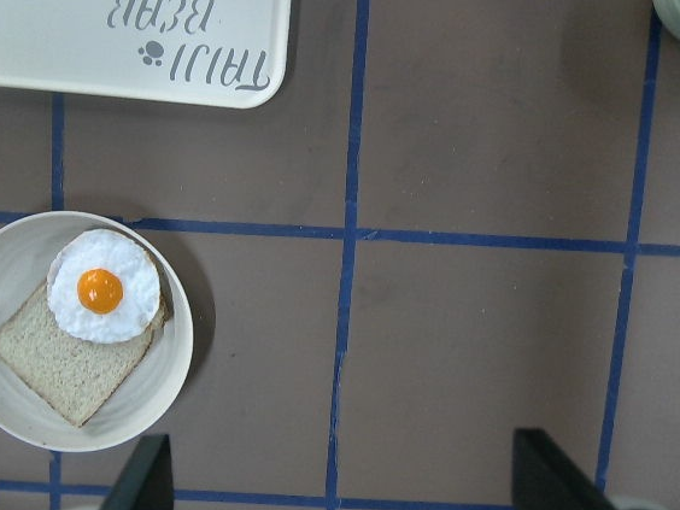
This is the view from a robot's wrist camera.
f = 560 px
(1) Width of the fried egg please. In cm, please. No need to be exact.
Solution: about 9 centimeters
(2) distance from camera to the fried egg, in cm? No need to be exact.
Solution: about 44 centimeters
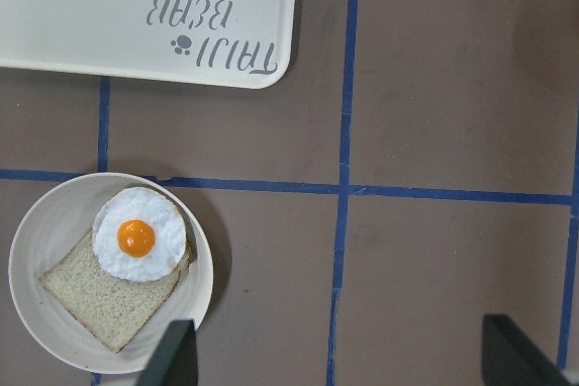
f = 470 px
(3) distance from camera to the fried egg, in cm? No need to be exact.
Solution: about 44 centimeters
